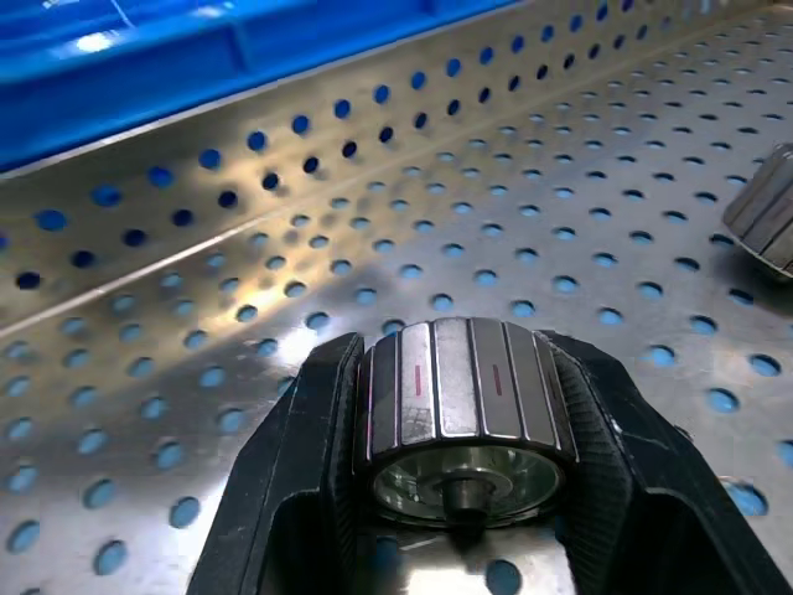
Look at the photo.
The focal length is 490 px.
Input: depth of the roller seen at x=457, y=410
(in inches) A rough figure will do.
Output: 3 inches.
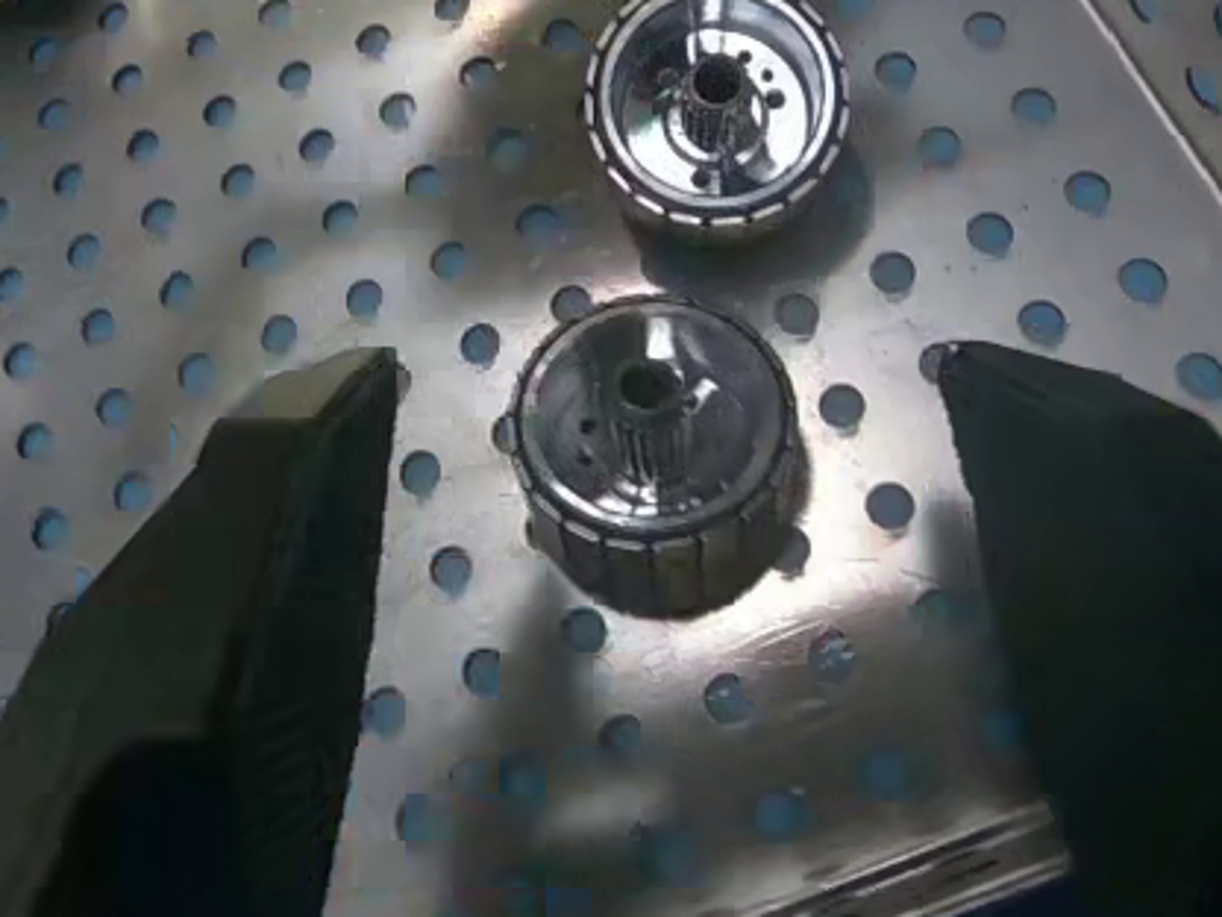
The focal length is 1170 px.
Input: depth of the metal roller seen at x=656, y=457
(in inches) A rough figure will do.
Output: 6 inches.
